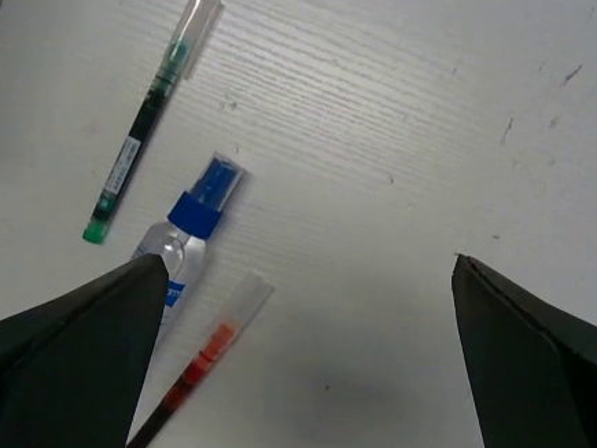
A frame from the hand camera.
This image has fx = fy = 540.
How far does the spot at <568, 285> lie from the point of view of this shot? Measure in inches. Use a full sentence.
=> The photo places the spot at <568, 285> at a depth of 10.9 in.
For the spot at <36, 382> and the spot at <577, 208>, whose distance to the camera is larger? Use a full sentence.
=> Depth comparison of the spot at <36, 382> and the spot at <577, 208>: the farther is the spot at <577, 208>.
If I drew a straight line from the spot at <432, 395> to the spot at <135, 248>, how long would it be? Measure in inches. Use a full sentence.
=> The real-world distance between the spot at <432, 395> and the spot at <135, 248> is approximately 7.0 in.
What is the depth value of the spot at <135, 248>? Measure in inches. Use a full sentence.
=> The distance from the camera to the spot at <135, 248> comes out to 11.5 in.
Give the depth of the spot at <432, 395> relative to the camera. Measure in inches. Use a full sentence.
=> From where the picture was taken, the spot at <432, 395> is about 11.2 in away.
From where this photo was taken, how far away is the spot at <11, 120>? Measure in inches. Use a full sentence.
=> The distance from the camera to the spot at <11, 120> is 11.4 in.
Guess how far the spot at <596, 179> is from the lens. Measure in inches. Use a full sentence.
=> Looking through the camera, the spot at <596, 179> is about 10.7 in away.
